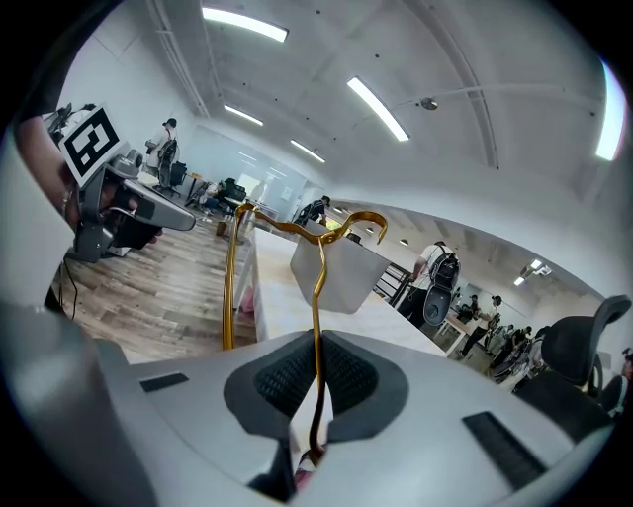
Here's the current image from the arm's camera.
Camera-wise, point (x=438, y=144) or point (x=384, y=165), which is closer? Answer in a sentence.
The nearer to the camera, of point (x=438, y=144) and point (x=384, y=165), is point (x=438, y=144).

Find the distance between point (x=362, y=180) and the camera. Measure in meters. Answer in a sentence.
Point (x=362, y=180) appears at a camera distance of 4.76 metres.

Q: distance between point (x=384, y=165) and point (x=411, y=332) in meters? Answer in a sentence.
The distance from point (x=384, y=165) to point (x=411, y=332) is 4.81 metres.

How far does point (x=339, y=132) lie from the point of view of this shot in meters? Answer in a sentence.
In this image, the depth of point (x=339, y=132) is roughly 4.00 metres.

